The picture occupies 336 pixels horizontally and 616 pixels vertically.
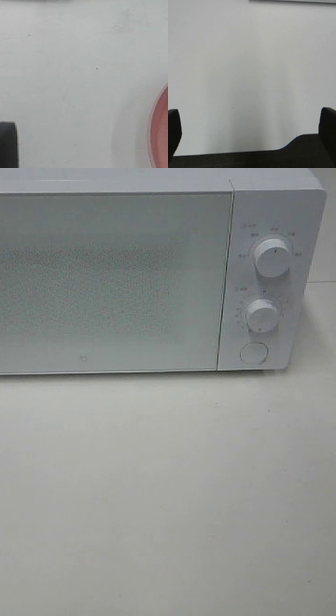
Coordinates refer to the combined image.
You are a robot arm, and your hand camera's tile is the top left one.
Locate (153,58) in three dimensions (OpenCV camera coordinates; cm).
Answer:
(8.1, -2.9, 46.7)

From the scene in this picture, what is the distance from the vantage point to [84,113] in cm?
42.9

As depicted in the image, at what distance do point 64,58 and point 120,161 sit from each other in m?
0.146

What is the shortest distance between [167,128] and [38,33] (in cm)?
20.6

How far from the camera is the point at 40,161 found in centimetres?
40.1

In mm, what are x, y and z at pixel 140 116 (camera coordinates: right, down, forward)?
(59, 34, 420)

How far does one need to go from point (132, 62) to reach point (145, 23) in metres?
0.068

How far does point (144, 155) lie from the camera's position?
39.4 cm

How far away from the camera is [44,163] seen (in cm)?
40.0

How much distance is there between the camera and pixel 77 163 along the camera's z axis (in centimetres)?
39.6

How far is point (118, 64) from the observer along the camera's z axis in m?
0.466

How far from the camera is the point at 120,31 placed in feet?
1.634

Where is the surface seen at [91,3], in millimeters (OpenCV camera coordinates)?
(10, -107, 534)

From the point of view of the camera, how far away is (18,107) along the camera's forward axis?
44.1 centimetres

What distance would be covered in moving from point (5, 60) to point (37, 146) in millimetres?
123

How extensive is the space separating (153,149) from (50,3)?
258 millimetres

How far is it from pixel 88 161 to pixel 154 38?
178 mm

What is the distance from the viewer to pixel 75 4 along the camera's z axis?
53.5 cm
